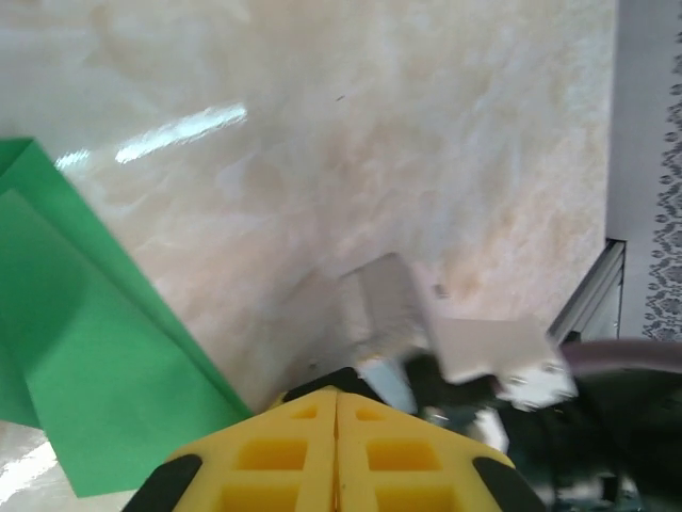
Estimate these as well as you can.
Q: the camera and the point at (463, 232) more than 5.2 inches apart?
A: yep
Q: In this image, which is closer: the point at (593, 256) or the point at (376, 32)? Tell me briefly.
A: The point at (376, 32).
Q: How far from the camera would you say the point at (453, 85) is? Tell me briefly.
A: It's roughly 10.3 inches from the lens.
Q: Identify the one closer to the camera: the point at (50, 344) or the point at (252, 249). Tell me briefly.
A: Should be the point at (50, 344).
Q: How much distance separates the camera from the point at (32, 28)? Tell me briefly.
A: The point at (32, 28) sits about 4.6 inches away.
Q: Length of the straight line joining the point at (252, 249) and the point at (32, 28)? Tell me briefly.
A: 4.0 inches
